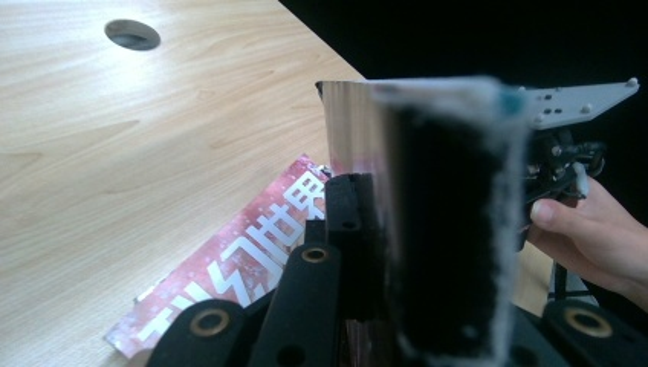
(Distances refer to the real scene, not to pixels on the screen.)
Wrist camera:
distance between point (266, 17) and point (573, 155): 0.41 m.
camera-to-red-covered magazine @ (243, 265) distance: 0.21 m.
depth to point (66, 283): 0.20 m.
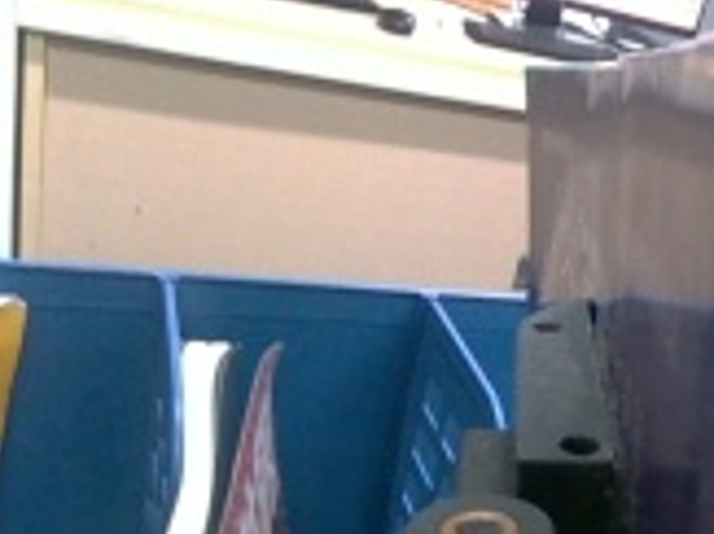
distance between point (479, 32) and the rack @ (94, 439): 1.50 m.
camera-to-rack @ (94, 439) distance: 0.31 m.
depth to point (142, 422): 0.31 m.
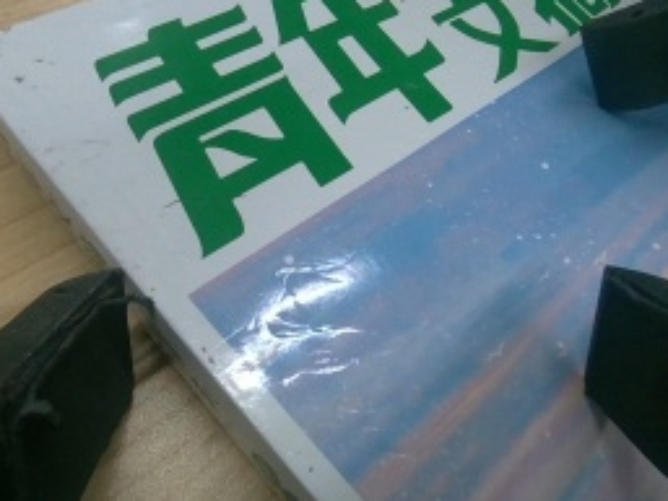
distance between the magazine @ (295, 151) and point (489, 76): 0.06 m.
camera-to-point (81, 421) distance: 0.07 m.
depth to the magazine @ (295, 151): 0.11 m.
